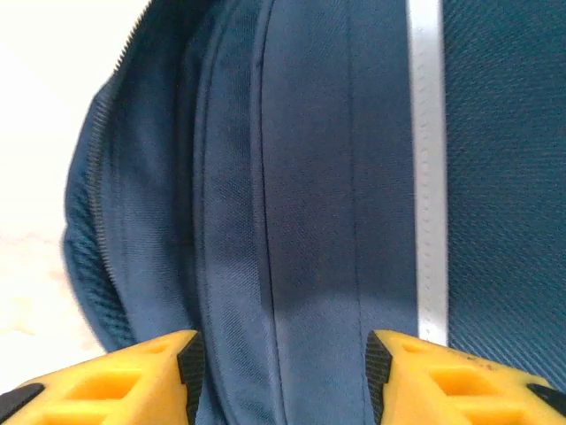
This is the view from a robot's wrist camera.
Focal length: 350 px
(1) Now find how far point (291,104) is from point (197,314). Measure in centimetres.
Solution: about 9.8 cm
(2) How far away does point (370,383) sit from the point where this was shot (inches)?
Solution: about 3.6 in
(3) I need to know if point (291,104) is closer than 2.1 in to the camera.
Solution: no
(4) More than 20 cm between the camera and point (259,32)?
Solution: no
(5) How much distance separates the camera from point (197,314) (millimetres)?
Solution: about 154 mm
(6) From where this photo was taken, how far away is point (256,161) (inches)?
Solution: about 5.5 in
